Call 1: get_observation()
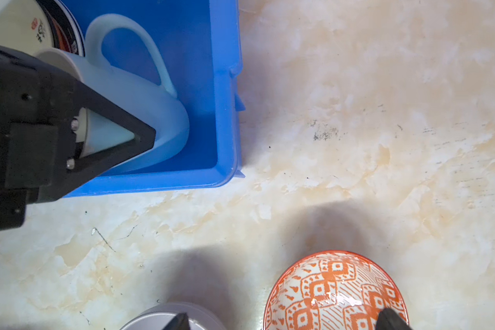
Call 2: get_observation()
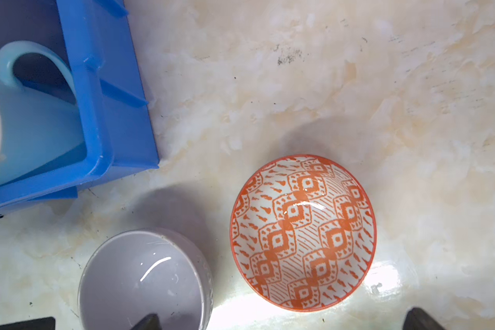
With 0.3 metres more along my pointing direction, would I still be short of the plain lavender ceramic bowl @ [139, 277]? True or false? false
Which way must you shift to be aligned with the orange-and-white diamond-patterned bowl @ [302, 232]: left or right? right
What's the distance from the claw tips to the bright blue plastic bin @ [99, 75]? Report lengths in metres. 0.227
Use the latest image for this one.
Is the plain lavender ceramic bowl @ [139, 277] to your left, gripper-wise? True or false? true
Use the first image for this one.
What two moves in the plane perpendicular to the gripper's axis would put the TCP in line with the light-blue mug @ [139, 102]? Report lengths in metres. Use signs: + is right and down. [-0.107, -0.045]
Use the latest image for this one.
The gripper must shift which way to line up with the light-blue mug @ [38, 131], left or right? left
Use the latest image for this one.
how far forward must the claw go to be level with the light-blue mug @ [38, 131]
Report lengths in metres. 0.139
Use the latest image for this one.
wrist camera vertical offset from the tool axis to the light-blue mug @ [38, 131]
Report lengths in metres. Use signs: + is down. -0.024
